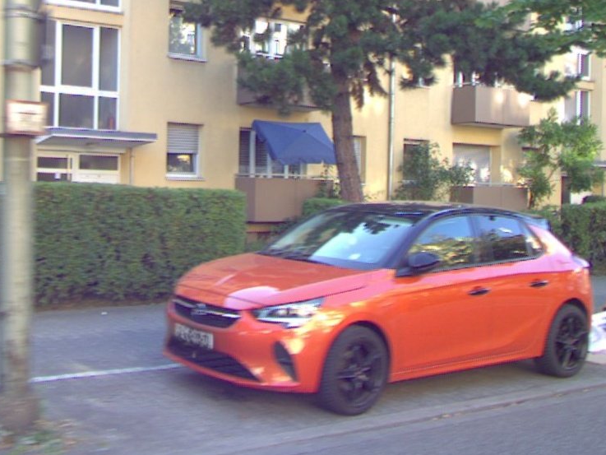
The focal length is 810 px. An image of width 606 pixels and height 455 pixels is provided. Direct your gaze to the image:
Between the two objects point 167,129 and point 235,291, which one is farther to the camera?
point 167,129

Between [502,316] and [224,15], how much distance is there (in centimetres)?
913

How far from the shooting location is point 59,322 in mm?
8479

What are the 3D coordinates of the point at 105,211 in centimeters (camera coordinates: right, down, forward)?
(-234, -17, 942)

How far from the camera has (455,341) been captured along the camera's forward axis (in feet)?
22.2

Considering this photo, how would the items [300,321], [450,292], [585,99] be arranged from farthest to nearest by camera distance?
1. [585,99]
2. [450,292]
3. [300,321]

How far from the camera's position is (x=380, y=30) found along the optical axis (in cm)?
1435

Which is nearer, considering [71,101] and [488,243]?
[488,243]

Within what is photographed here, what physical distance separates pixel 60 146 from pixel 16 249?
515 inches

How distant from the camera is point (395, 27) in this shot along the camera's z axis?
14.9 metres

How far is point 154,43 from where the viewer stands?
721 inches

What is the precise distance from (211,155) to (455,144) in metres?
9.41

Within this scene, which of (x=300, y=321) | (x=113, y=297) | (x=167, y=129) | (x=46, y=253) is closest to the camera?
(x=300, y=321)

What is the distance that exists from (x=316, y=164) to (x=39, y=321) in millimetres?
14241

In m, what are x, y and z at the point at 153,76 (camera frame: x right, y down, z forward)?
(-3.43, -3.34, 18.32)

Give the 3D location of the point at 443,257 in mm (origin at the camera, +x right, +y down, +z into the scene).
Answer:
(1135, 233, 7252)

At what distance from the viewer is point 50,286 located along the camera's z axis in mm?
9263

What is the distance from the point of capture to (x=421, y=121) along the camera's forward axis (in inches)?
967

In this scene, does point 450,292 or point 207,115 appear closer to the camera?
point 450,292

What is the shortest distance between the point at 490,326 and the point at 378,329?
1260mm

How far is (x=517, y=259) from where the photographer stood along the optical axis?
730 centimetres

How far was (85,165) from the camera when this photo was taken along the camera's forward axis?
17650mm

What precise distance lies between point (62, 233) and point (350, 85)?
741cm
